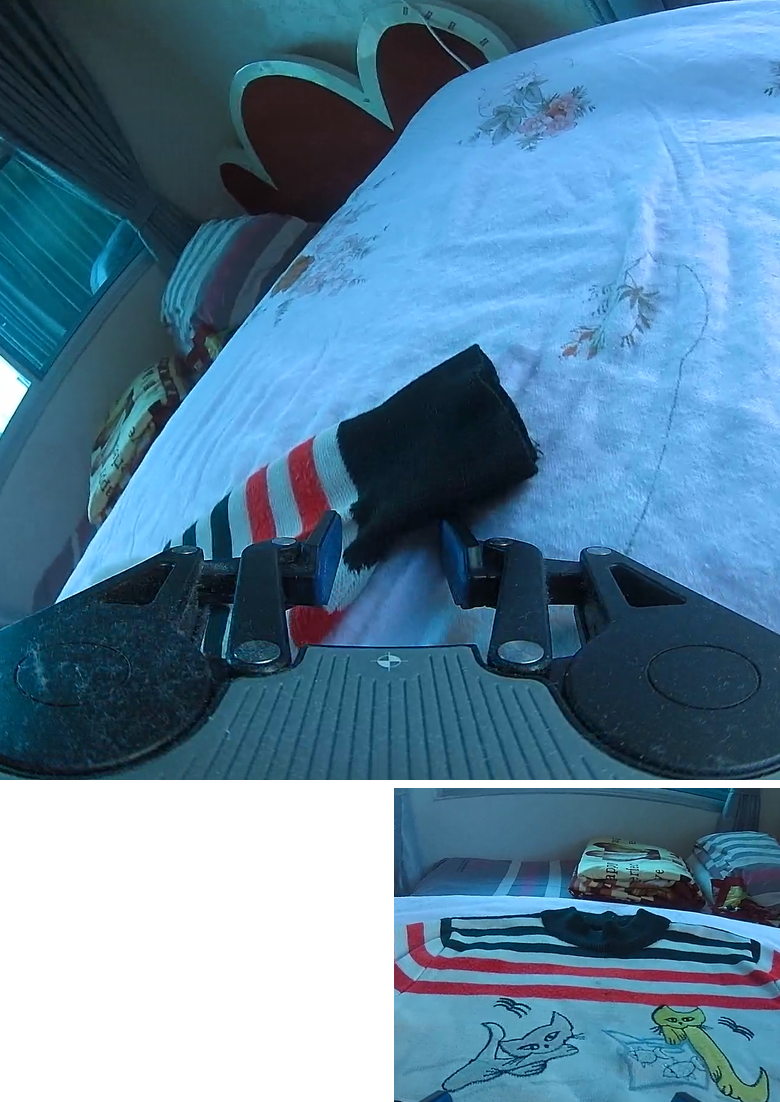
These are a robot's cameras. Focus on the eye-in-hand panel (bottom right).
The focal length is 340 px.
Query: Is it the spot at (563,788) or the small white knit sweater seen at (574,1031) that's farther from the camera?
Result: the spot at (563,788)
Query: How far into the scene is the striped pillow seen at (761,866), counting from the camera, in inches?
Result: 49.0 in
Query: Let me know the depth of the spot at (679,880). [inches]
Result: 47.7 in
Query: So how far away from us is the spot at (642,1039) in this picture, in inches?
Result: 9.4 in
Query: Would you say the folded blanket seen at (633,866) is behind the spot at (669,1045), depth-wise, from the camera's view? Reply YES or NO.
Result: YES
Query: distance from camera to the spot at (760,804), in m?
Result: 1.641 m
